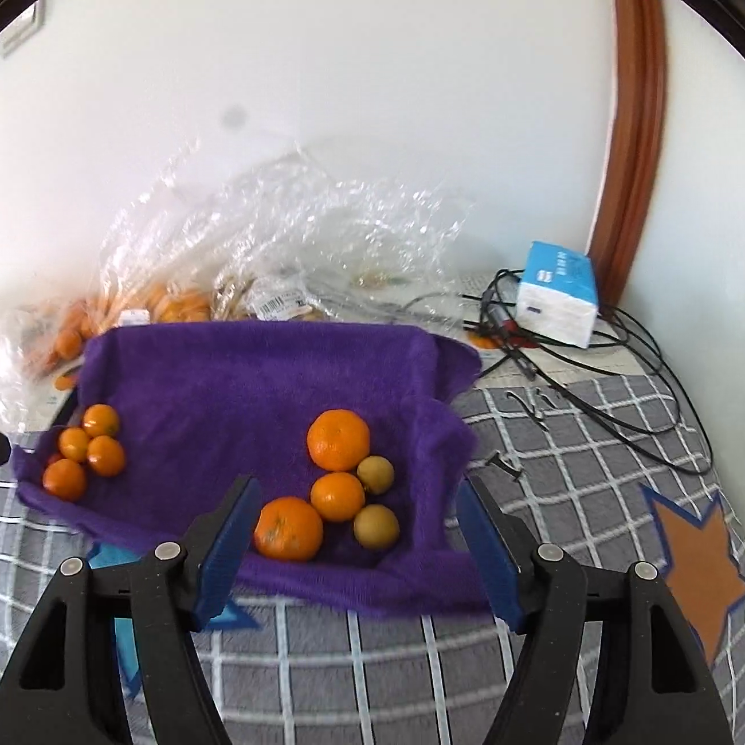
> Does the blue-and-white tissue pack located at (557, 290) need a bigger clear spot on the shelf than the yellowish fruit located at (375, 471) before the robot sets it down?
yes
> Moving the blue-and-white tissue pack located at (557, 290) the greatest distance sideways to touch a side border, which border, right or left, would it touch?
left
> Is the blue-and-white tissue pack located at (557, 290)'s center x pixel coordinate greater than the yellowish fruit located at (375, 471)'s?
yes
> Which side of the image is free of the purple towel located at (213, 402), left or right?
right
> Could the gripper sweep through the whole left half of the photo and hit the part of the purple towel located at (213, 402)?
yes
